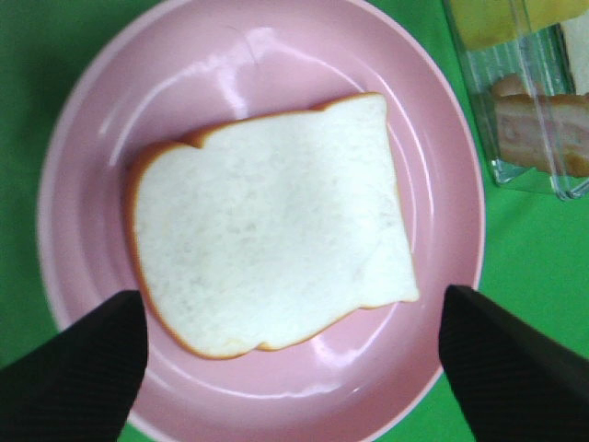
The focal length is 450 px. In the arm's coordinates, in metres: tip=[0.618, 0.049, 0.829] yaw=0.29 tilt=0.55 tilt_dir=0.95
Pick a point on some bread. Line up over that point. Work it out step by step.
Bread: pixel (267, 229)
Spot straight below the gripper: (213, 272)
Offset right in the image ≈ 0.023 m
Offset up in the image ≈ 0.017 m
Image right, in the arm's axes = (cos(yaw), sin(yaw)) = (cos(0.29), sin(0.29)) = (0.958, 0.286)
Image up, in the arm's axes = (-sin(yaw), cos(yaw)) = (-0.286, 0.958)
Move = offset right * image right + offset up * image up = 0.023 * (0.958, 0.286) + 0.017 * (-0.286, 0.958) = (0.017, 0.023) m
New position = tip + move = (0.618, 0.049) + (0.017, 0.023) = (0.635, 0.072) m
Distance to move = sqrt(0.017^2 + 0.023^2) = 0.029 m
Lined up before the move (within 0.02 m)? 0.029 >= 0.02, so no
